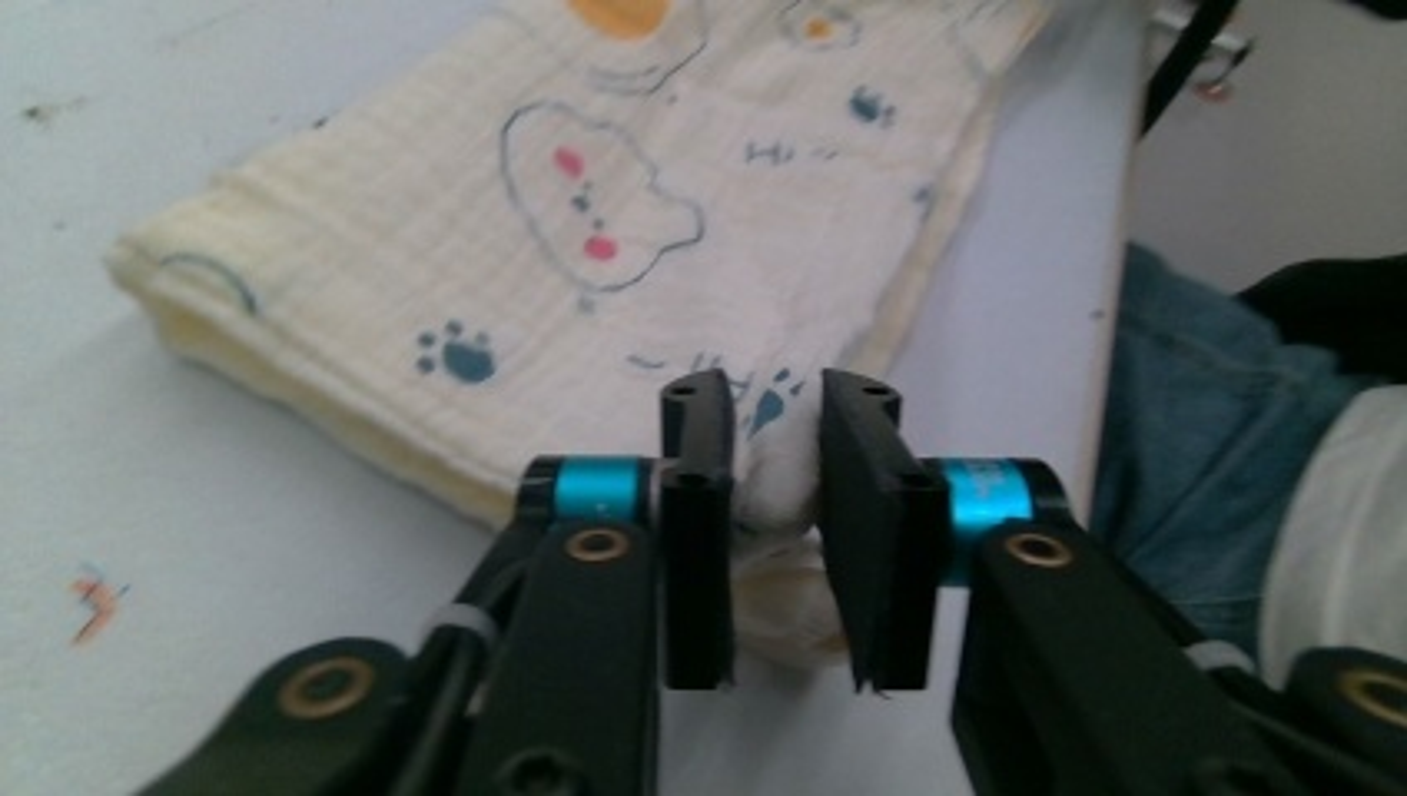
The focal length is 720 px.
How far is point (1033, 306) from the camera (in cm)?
19.3
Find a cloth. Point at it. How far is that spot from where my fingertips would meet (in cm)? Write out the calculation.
Where the fingertips would meet: pixel (765, 445), depth ~ 11.4 cm
Cloth: pixel (642, 197), depth ~ 18.2 cm
Forward = object depth - fingertip depth = 18.2 - 11.4 = 6.8 cm
Right of the fingertips ~ -2.5 cm
Down from the fingertips ~ -5.8 cm
Straight-line distance = sqrt(forward**2 + right**2 + down**2) = sqrt(6.8**2 + (-2.5)**2 + (-5.8)**2) = 9.3 cm
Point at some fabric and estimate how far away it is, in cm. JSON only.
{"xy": [1229, 399], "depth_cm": 30.0}
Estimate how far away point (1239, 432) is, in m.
0.29
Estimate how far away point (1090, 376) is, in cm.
18.1
